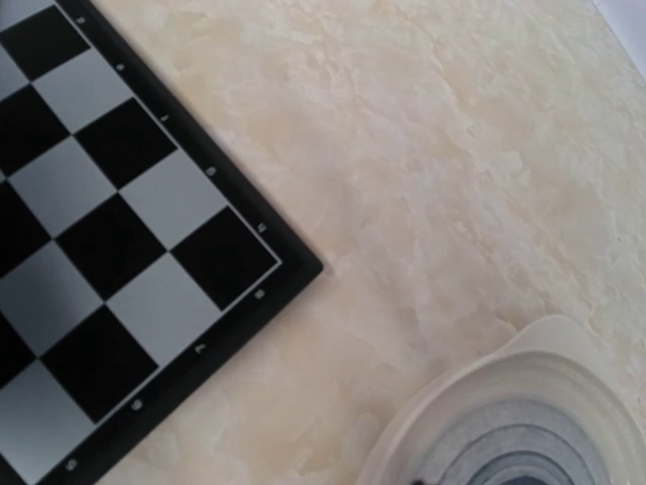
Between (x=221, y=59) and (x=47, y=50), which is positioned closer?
(x=47, y=50)

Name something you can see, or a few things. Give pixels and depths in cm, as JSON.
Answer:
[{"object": "round plate", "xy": [505, 356], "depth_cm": 22.3}]

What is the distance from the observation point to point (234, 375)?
0.207 metres

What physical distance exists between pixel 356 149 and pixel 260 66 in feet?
0.214

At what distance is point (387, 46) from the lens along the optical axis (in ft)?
0.952

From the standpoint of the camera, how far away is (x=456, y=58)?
30.8 cm

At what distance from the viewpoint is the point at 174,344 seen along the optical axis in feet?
0.614

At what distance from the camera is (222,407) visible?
202 millimetres

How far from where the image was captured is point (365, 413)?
22.1 centimetres

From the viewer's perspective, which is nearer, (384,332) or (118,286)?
(118,286)

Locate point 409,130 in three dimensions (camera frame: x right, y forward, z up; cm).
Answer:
(5.0, 27.6, 6.1)

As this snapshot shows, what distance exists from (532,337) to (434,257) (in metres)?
0.063

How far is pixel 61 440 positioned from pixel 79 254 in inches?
2.69

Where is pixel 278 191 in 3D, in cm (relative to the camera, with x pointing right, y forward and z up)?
(-1.9, 23.9, 2.4)

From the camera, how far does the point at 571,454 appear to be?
0.787 ft

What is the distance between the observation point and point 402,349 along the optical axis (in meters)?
0.237

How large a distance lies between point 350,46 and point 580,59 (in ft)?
0.667

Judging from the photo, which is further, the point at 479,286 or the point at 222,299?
the point at 479,286
